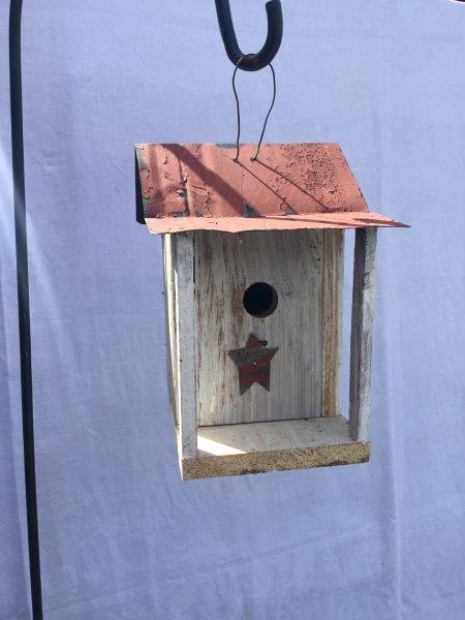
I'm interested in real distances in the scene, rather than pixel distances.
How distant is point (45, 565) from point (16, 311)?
64cm

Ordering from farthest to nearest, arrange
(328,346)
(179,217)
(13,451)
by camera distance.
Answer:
1. (13,451)
2. (328,346)
3. (179,217)

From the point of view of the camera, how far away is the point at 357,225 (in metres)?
0.74

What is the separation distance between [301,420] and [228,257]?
27cm

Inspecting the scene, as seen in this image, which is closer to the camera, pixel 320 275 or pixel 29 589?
pixel 320 275

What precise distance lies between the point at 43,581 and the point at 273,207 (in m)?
1.19

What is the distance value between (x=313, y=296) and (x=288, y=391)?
0.48ft

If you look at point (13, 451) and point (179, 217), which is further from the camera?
point (13, 451)

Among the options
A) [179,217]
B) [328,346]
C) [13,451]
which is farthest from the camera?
[13,451]

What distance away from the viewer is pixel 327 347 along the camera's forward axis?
953 millimetres

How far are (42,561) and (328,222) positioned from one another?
1224 mm

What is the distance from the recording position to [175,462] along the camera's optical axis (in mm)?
1598

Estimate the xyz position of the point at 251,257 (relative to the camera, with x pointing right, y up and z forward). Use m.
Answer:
(0.03, 0.07, 0.90)

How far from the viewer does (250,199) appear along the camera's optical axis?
84 cm

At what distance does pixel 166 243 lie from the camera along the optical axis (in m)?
0.98

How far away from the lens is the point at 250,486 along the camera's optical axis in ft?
5.51

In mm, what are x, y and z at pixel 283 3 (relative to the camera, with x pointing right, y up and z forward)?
(118, 704, 1469)

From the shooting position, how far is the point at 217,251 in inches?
34.7

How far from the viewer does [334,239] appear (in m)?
0.92

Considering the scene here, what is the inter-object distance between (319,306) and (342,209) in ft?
0.52

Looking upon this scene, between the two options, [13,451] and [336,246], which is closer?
[336,246]

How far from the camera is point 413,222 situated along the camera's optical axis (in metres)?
1.59

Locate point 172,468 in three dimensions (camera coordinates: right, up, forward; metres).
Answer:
(-0.15, -0.40, 1.60)
